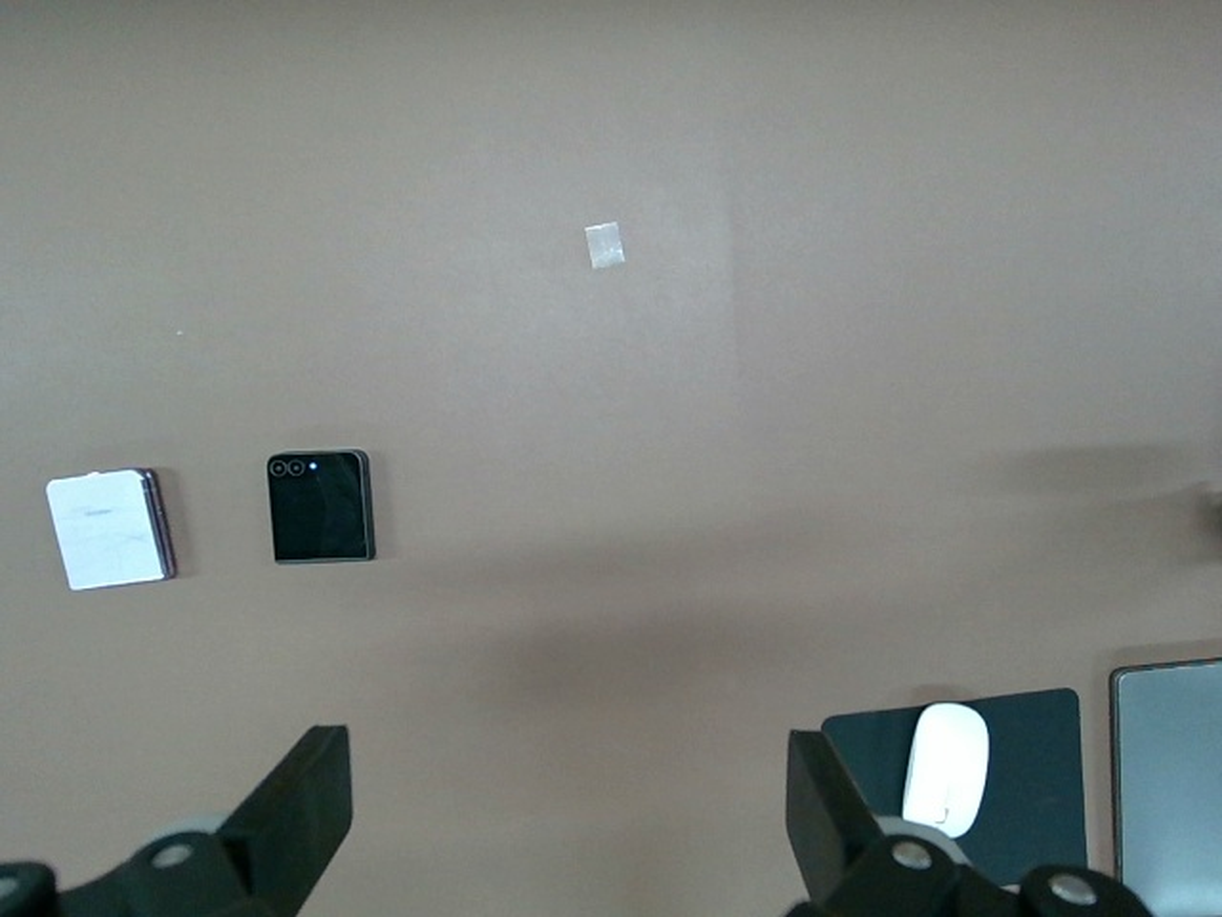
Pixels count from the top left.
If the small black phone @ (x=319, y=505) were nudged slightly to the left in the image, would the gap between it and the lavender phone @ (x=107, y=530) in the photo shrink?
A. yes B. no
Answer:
A. yes
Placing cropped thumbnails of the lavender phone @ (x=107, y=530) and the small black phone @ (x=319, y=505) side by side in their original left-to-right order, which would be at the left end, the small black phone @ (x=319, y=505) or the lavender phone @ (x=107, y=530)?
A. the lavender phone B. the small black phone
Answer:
A. the lavender phone
